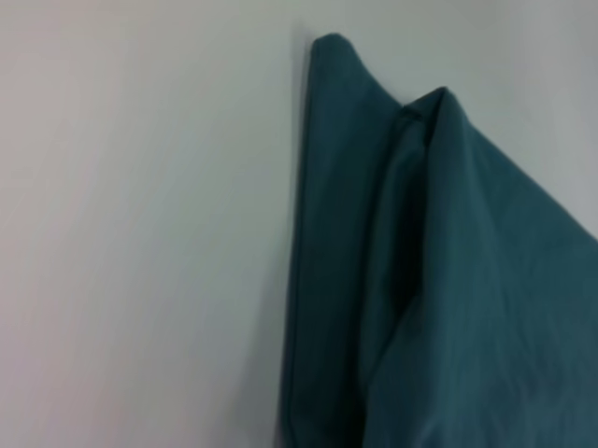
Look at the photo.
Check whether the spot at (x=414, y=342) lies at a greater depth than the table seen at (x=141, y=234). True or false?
true
